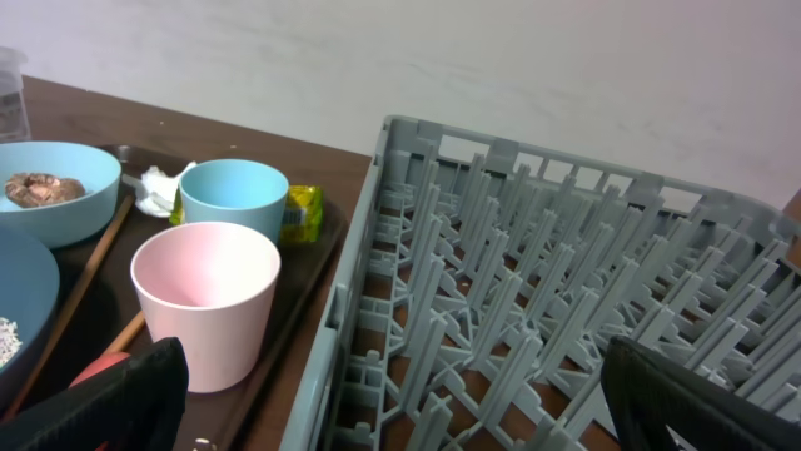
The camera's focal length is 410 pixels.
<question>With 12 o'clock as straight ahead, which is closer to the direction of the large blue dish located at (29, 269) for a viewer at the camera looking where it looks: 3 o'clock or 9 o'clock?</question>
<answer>9 o'clock.</answer>
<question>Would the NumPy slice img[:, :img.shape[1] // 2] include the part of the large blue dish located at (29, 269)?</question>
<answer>Yes.</answer>
